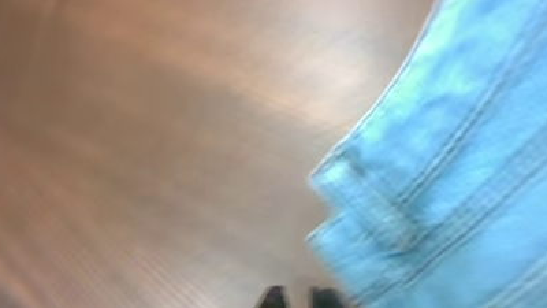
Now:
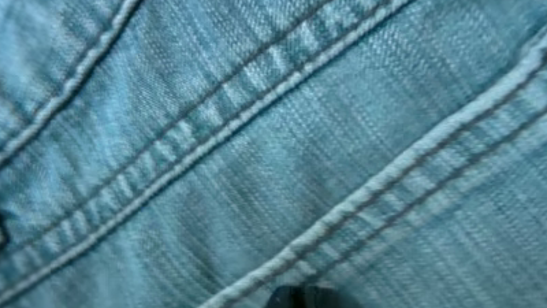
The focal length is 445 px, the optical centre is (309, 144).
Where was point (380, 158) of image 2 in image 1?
out of view
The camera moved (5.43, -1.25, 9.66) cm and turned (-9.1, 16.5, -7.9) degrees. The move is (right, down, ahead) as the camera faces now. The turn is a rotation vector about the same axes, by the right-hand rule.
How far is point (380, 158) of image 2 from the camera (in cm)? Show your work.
Match in image 1: out of view, so can't triangulate
Depth by eye ≈ 9.4 cm
